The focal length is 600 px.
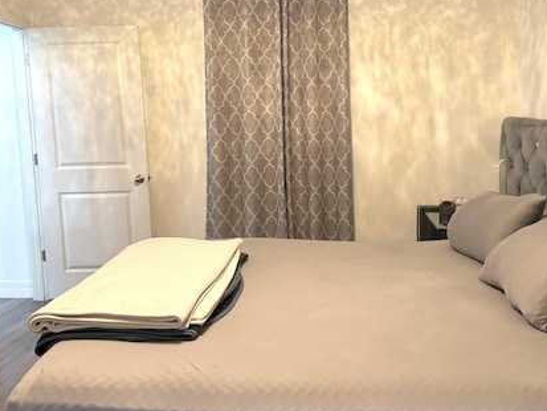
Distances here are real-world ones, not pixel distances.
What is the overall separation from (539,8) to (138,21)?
278cm

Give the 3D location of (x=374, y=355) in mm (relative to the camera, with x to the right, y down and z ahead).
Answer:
(272, 404, 1615)

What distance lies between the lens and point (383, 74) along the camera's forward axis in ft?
14.0

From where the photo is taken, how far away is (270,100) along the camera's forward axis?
14.1 ft

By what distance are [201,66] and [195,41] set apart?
7.3 inches

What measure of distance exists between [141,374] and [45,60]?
344cm

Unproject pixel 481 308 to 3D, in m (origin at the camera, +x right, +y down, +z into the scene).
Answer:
(0.69, 0.34, 1.95)

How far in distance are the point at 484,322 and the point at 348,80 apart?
2.77 m

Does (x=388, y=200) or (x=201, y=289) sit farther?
(x=388, y=200)

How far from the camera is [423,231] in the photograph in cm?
414

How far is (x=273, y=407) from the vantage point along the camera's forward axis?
1.47 meters

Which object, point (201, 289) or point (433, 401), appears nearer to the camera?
point (433, 401)

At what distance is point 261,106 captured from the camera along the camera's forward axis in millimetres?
4316

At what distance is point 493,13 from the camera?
413 cm

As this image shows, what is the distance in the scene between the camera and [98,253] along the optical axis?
4611mm

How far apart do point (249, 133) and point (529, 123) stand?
1.91 meters

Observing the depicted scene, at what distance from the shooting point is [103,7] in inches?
175

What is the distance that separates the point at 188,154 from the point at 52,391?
307 centimetres

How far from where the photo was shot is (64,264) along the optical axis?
465cm

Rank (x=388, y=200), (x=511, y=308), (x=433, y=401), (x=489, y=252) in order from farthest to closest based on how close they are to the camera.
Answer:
(x=388, y=200) → (x=489, y=252) → (x=511, y=308) → (x=433, y=401)

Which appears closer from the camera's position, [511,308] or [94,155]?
[511,308]

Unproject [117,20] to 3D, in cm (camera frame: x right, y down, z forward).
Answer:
(-113, -135, 445)

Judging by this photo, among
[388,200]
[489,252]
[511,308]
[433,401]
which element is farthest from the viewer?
[388,200]
